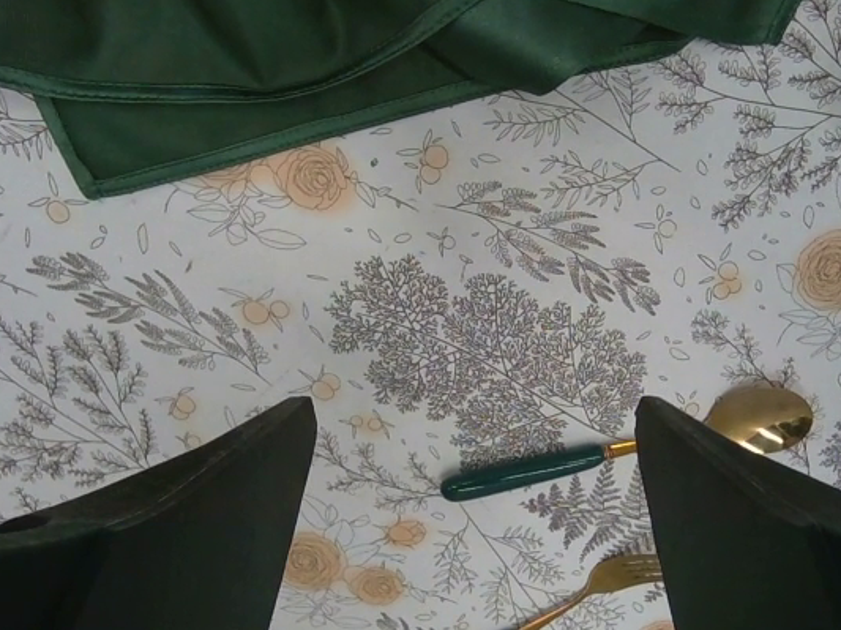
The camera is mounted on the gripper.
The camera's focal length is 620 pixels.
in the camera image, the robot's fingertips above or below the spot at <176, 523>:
above
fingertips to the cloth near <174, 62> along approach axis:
15.2 cm
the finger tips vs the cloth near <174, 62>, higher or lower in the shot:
lower
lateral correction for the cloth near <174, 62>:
left
